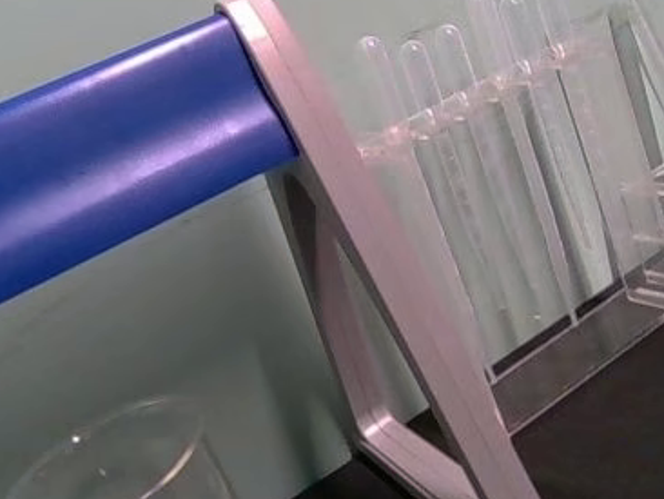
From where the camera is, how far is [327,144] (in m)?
0.285

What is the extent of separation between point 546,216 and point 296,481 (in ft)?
0.796

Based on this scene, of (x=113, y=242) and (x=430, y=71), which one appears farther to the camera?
(x=430, y=71)

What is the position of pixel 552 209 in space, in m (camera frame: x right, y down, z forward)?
(0.148, -0.027, 0.484)

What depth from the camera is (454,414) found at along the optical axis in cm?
31.1

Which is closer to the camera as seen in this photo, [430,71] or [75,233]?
[75,233]

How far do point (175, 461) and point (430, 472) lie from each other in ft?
0.600

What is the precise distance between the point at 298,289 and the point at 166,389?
10.3cm

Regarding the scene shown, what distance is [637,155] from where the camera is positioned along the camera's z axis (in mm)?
497

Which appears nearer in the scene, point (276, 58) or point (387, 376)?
point (276, 58)

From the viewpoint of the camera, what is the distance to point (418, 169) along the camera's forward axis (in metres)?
0.425

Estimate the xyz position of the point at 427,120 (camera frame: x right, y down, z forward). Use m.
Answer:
(0.057, -0.078, 0.429)

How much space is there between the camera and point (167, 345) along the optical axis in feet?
1.443

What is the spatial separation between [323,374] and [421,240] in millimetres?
121

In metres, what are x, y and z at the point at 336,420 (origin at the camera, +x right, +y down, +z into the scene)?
(0.003, 0.114, 0.493)

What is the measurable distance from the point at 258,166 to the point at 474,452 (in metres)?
0.153

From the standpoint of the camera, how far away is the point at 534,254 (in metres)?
0.486

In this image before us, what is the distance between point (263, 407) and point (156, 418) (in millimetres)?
179

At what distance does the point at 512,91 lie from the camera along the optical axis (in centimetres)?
45.0

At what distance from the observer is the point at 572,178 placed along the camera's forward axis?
0.483 meters

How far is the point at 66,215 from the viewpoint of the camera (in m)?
0.254
